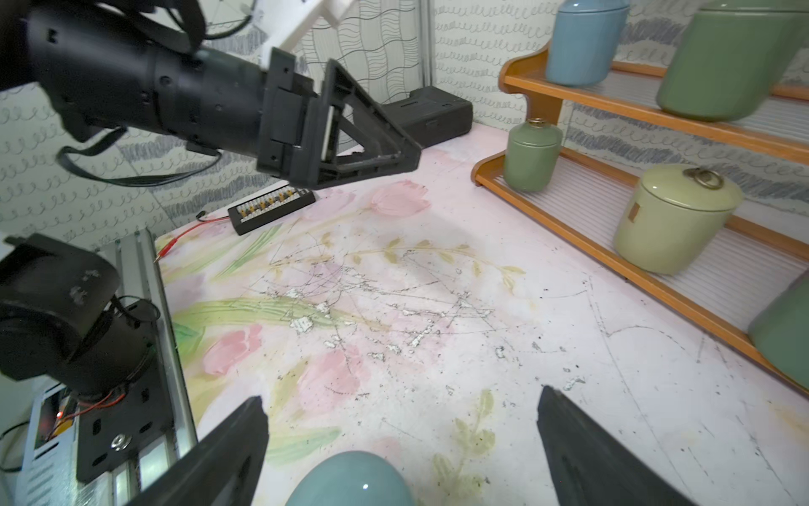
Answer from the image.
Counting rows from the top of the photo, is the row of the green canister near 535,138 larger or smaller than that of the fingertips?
The row number is smaller for the green canister near 535,138.
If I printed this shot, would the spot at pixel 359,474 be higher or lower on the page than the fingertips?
The spot at pixel 359,474 is lower in the shot.
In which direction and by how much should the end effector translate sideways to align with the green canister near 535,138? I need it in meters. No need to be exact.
To line the gripper up with the green canister near 535,138, it needs to move 0.19 m right.
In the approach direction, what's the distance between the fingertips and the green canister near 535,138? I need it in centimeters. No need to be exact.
Ignoring sideways offset, the green canister near 535,138 is ahead of the fingertips along the gripper's axis by 36 cm.
